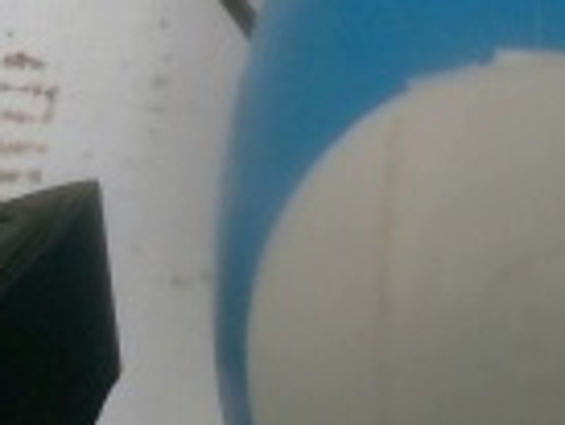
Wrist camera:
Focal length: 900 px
Between the surface at 529,167 and the surface at 138,101, which is nearer the lens? surface at 529,167
How far is the surface at 121,154 from me, looking through this camera? (Unit: cm) Digits only. 35.6
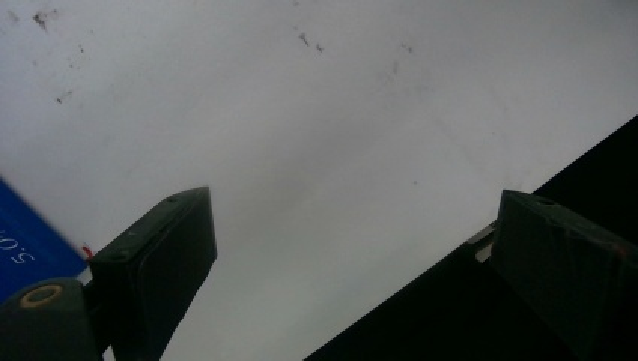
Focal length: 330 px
How far is the carton at 29,244 from me, looking through this camera? (Unit: cm) Digits only. 17.7
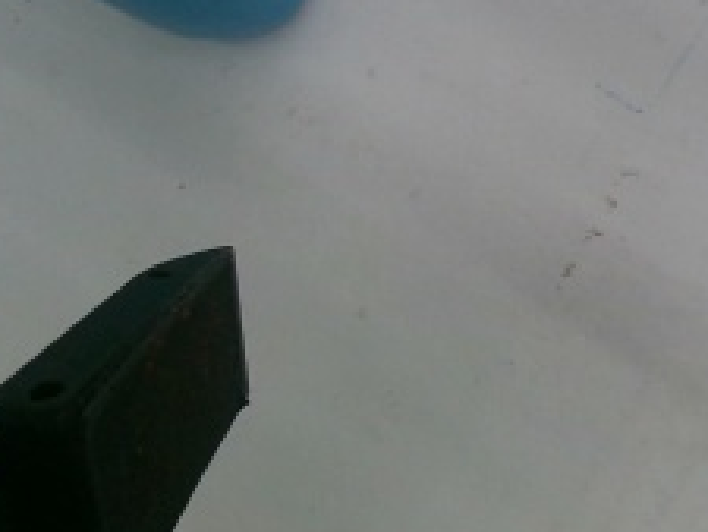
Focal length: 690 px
How far is the surface at 209,398 from me, looking through this camera? (Unit: cm) Digits only. 9.2
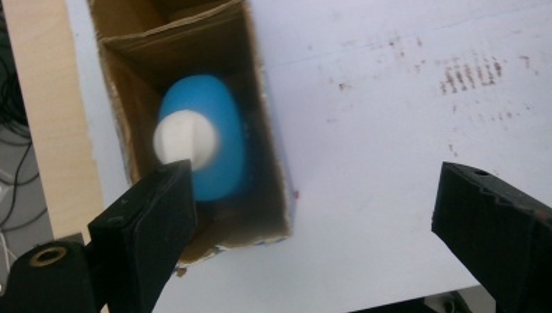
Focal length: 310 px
How far is the white cap at 185,136 from me, looking through this camera? (Unit: cm) Digits only. 15.5
